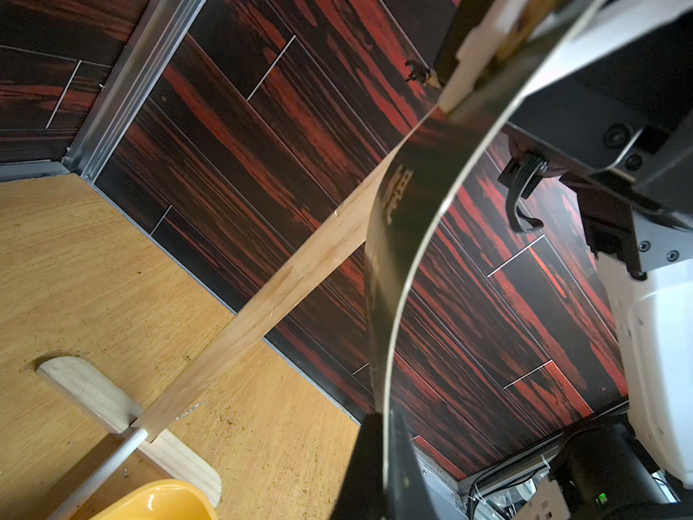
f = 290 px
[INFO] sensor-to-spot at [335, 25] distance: 387 millimetres
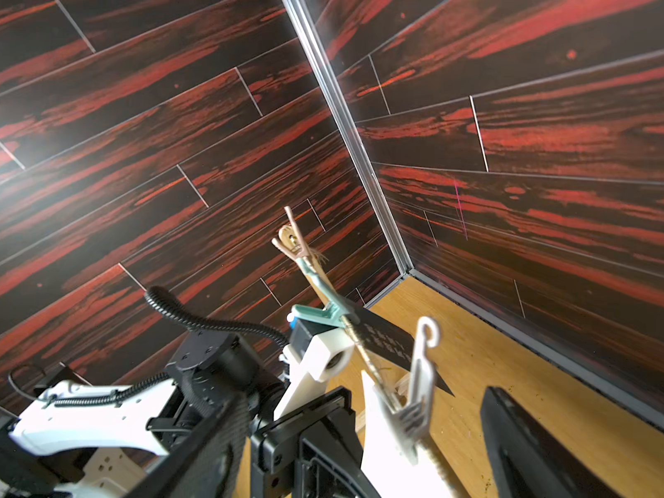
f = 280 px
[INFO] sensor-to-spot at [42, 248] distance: 670 millimetres
